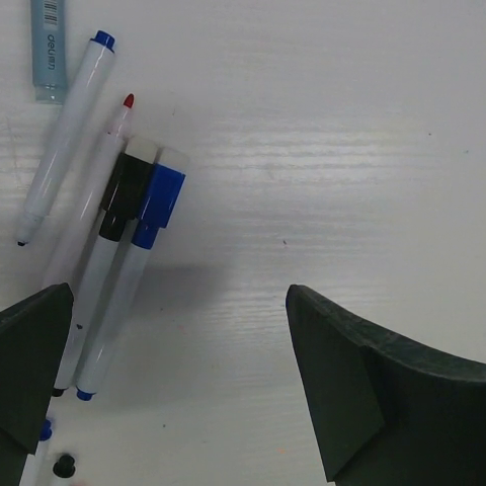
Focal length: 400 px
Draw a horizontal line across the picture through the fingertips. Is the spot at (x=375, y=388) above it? nope
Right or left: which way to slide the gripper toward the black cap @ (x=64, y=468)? left
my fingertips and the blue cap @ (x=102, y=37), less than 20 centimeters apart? yep
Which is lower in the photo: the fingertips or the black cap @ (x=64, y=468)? the black cap @ (x=64, y=468)
